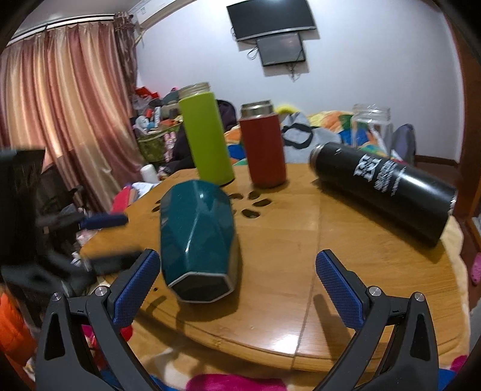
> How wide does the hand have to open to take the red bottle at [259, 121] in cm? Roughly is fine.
6 cm
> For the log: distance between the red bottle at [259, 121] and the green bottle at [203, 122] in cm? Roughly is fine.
10 cm
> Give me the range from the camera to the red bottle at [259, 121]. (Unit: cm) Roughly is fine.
23 cm
